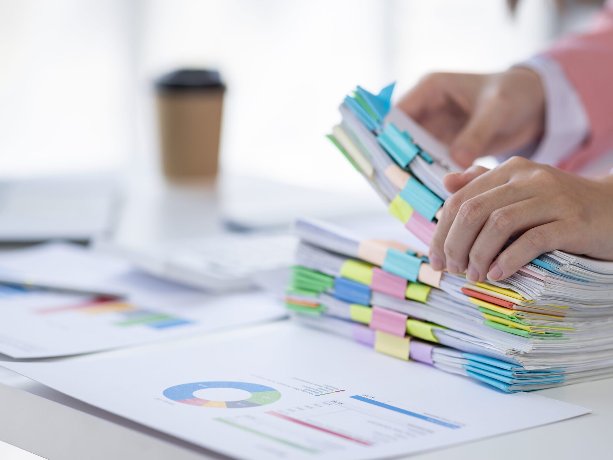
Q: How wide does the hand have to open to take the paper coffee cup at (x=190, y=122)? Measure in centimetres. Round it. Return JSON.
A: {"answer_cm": 7}
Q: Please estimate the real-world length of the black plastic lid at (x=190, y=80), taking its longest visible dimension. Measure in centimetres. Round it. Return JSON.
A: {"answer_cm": 8}
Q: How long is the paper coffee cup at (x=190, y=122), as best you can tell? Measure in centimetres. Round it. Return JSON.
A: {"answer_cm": 13}
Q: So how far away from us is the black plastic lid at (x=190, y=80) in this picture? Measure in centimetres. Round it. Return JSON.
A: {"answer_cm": 138}
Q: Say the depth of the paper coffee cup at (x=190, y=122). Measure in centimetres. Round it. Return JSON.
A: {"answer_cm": 139}
